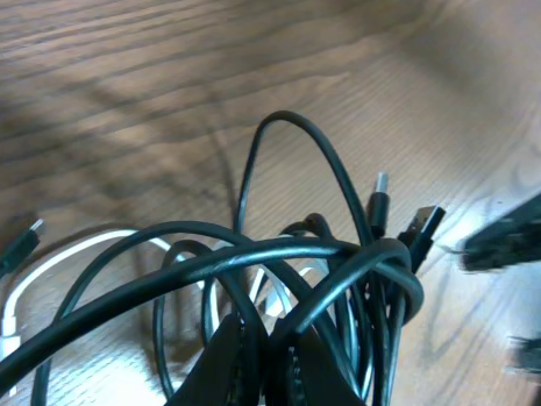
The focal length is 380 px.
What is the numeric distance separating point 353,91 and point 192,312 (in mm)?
208

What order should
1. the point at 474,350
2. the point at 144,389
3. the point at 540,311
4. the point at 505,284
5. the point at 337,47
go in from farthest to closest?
1. the point at 540,311
2. the point at 505,284
3. the point at 474,350
4. the point at 337,47
5. the point at 144,389

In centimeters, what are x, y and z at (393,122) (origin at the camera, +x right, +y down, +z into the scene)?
(10.6, -6.9, 32.6)

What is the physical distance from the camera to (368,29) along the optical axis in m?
0.33

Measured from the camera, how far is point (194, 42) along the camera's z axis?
0.23 meters

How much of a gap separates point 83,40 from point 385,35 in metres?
0.25

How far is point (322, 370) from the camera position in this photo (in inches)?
2.58

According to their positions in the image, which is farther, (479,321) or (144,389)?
(479,321)

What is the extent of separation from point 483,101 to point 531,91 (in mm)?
130

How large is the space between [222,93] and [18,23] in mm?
110

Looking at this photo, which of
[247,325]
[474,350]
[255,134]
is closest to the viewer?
[247,325]

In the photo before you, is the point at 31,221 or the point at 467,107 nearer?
the point at 31,221

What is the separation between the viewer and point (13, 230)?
0.17 m

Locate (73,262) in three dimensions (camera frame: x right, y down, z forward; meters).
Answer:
(-0.094, 0.028, 0.178)

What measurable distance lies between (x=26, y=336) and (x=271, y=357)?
0.14 m

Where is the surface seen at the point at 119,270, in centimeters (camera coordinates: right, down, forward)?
(-7.6, 3.4, 19.0)

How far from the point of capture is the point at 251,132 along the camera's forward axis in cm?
24.4

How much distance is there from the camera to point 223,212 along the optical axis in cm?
22.6

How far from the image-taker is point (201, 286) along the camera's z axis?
0.21 meters

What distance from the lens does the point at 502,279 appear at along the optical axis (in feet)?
1.26

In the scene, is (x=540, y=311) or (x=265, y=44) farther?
(x=540, y=311)

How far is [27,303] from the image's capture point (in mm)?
166

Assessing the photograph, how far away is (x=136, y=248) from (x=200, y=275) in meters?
0.13
